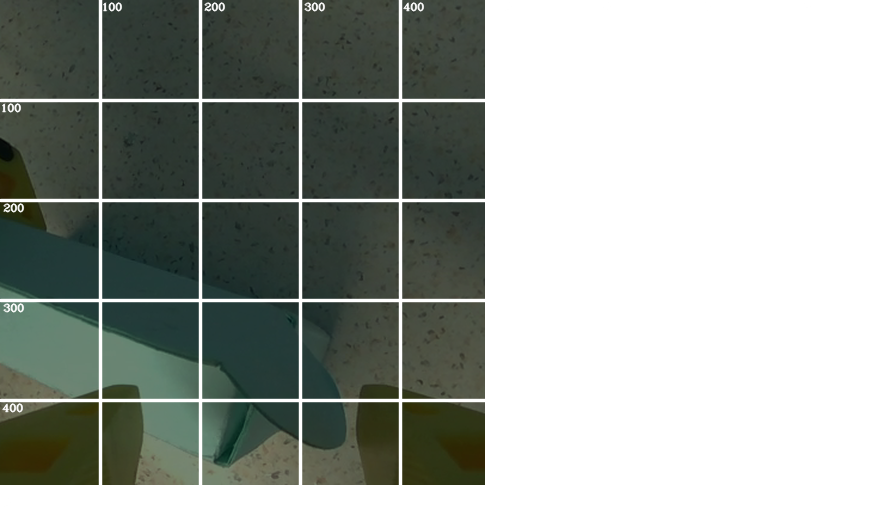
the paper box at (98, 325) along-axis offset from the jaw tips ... 1.0 in
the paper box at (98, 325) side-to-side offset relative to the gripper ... 1.5 in to the left
